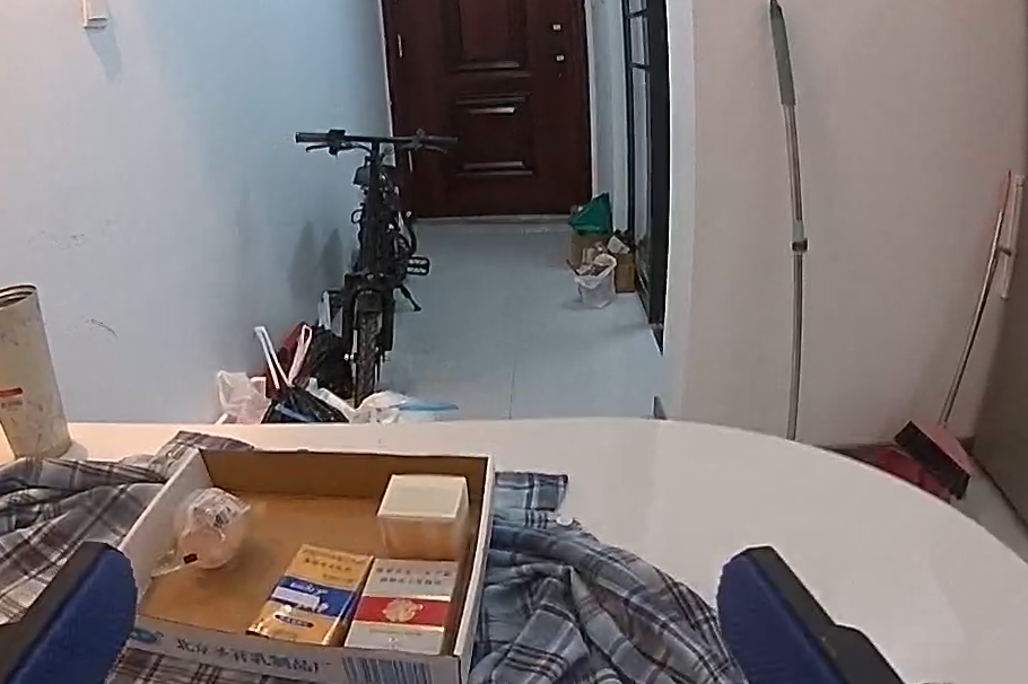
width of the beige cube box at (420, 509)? Around 5.7 cm.
